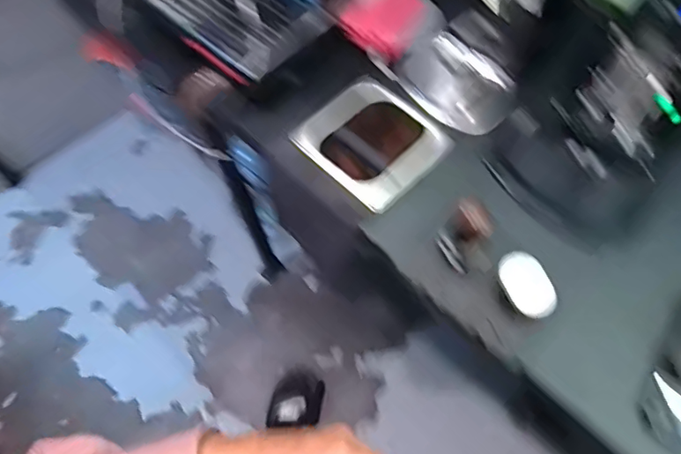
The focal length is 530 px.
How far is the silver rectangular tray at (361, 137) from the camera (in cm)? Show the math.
Edge pixels: (331, 100), (416, 184)
Real span ≈ 18.0 cm
Span in pixels = √((416 − 331)² + (184 − 100)²) = 120 px
Depth = focal length × real span / span in pixels = 530 × 18.0 / 120 = 79.5 cm
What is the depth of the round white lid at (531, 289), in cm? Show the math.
Edge pixels: (508, 253), (544, 318)
Real span ≈ 9.0 cm
Span in pixels = √((544 − 508)² + (318 − 253)²) = 74 px
Depth = focal length × real span / span in pixels = 530 × 9.0 / 74 = 64.5 cm
